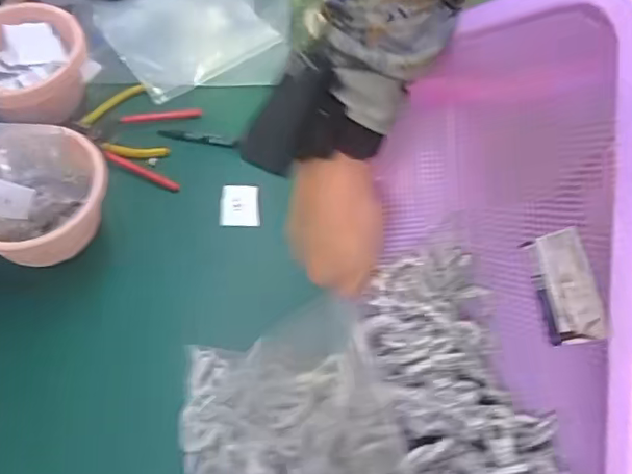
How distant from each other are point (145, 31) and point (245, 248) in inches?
14.37

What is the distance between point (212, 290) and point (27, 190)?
0.726ft

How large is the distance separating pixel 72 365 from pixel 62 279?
9.0 cm

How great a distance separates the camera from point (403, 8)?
34.0cm

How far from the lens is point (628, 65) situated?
0.27 m

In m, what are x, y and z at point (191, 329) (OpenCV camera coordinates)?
(-0.136, 0.099, 0.644)

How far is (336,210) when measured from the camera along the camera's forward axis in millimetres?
408

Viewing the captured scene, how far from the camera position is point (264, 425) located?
50.3 centimetres

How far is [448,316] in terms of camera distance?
44.5cm

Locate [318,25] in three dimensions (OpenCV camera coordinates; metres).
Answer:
(0.000, -0.124, 0.351)

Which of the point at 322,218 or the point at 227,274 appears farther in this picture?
the point at 227,274

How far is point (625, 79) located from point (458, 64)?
0.448 feet

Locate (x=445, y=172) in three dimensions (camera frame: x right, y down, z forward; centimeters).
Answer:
(9.6, -5.0, 47.8)

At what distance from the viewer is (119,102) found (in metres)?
0.74

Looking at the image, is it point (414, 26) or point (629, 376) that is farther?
point (414, 26)

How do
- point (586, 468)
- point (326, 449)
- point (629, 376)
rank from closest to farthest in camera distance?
point (629, 376) < point (586, 468) < point (326, 449)

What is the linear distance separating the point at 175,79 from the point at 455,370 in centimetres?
53.4

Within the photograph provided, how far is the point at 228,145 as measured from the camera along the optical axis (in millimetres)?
720

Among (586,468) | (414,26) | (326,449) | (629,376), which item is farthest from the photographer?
(326,449)

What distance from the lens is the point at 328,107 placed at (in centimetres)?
35.7

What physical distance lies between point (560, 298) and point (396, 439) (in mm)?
138

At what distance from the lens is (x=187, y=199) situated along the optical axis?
67.7 cm

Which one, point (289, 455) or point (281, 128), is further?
point (289, 455)
